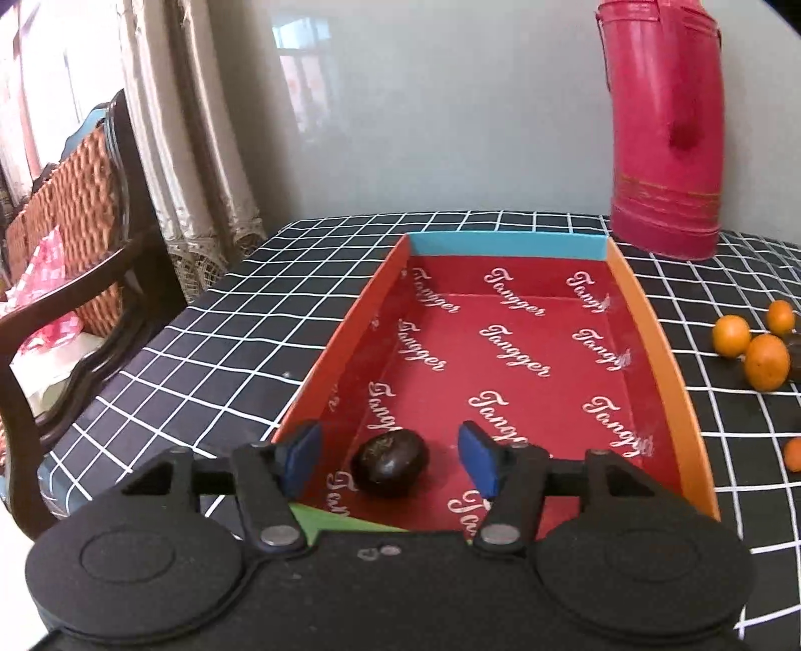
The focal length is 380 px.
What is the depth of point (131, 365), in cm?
30.9
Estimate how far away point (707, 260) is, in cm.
29.4
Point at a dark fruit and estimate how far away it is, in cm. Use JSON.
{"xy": [388, 464], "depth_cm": 15.7}
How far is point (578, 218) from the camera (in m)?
0.415
